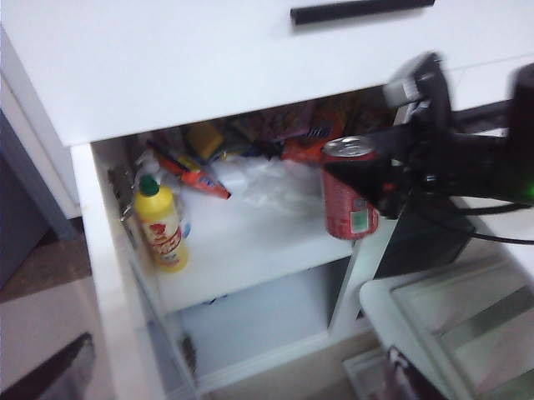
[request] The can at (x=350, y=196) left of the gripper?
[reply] No
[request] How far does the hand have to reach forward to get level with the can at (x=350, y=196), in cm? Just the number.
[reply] 28.9
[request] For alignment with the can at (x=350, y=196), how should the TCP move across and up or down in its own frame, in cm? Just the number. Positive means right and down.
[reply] [8.7, 11.0]
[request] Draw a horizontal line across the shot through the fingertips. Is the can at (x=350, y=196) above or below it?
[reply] Above
